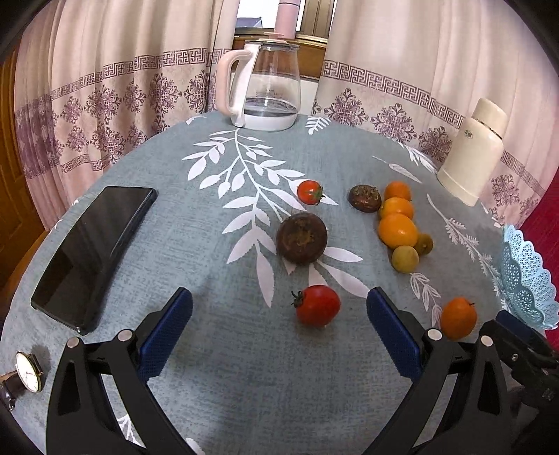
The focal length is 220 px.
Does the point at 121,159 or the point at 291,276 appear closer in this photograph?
the point at 291,276

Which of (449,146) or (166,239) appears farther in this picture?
(449,146)

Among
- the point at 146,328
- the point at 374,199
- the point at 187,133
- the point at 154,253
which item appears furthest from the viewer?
the point at 187,133

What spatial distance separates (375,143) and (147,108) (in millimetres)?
673

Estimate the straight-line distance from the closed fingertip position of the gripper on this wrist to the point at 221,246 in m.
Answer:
0.067

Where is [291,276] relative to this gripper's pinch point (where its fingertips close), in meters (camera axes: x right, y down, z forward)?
(0.011, 0.002, 0.034)

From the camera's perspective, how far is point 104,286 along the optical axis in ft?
0.390

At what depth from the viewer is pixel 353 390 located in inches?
4.05

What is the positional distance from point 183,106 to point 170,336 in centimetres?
64.6

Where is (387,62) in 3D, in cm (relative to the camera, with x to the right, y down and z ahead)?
(29.9, -45.3, 39.5)

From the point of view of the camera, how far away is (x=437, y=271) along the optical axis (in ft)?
0.614

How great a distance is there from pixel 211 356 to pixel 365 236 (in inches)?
7.09

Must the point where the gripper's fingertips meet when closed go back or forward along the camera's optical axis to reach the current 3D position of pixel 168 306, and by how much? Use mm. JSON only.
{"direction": "back", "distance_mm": 43}

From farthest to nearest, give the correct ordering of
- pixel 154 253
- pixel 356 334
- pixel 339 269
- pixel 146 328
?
pixel 339 269 > pixel 154 253 > pixel 356 334 > pixel 146 328

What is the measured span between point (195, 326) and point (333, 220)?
0.167 meters

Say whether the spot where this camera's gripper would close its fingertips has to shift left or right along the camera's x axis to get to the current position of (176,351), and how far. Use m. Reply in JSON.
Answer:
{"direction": "left", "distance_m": 0.062}

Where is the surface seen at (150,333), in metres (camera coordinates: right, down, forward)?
(-0.051, 0.041, 0.067)

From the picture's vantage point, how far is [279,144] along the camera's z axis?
337 mm

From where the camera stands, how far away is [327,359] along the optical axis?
0.119m

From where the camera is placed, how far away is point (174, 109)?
52.7 cm

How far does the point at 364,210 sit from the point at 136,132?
2.378 feet

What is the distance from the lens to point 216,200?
216 millimetres

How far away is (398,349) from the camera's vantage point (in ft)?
0.225

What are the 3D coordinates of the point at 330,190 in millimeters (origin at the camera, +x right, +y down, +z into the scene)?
(66, -48, 261)

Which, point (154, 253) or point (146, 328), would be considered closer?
point (146, 328)

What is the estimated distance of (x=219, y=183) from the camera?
0.774ft

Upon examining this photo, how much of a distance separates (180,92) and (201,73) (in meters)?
0.088
